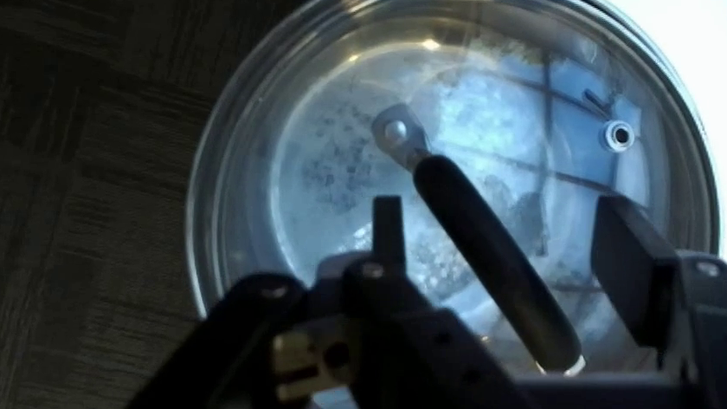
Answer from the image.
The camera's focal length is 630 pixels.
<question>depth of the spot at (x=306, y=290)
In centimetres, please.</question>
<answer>It's about 12.2 centimetres away.</answer>
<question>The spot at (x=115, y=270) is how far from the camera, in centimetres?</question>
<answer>89.2 centimetres from the camera.</answer>
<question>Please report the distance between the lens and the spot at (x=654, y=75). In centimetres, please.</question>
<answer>Around 21.3 centimetres.</answer>
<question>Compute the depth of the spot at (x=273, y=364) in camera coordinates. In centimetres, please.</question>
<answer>11.1 centimetres or so.</answer>
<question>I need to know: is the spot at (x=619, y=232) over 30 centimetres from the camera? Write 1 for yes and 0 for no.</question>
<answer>0</answer>
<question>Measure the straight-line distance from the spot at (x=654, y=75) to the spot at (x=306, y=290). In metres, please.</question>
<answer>I get 0.155 metres.</answer>
